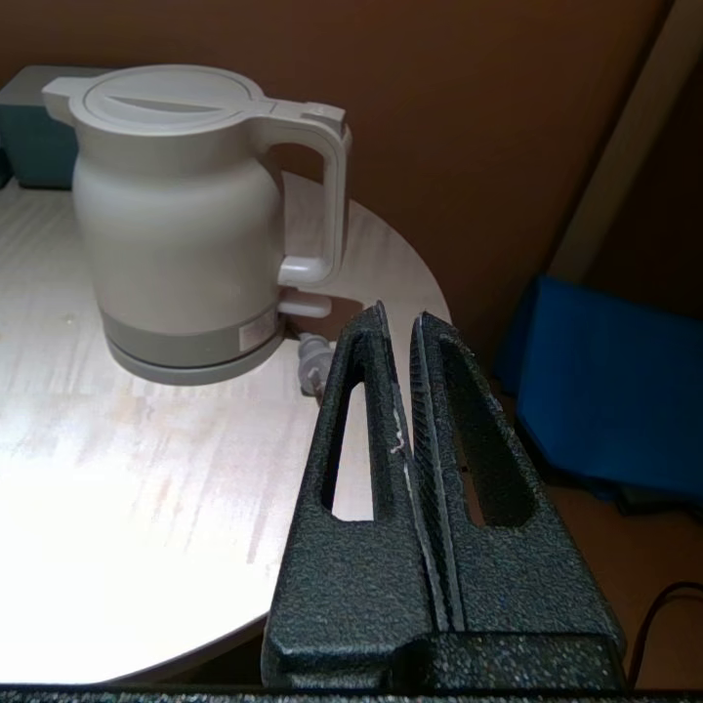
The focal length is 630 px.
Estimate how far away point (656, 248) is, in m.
0.83
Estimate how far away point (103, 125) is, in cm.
35.1
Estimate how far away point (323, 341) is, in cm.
46.8
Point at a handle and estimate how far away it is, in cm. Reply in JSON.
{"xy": [309, 125], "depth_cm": 36.6}
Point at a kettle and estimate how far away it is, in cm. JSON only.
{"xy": [179, 125], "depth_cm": 34.5}
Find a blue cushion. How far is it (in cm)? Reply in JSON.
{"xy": [625, 374], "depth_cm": 75.8}
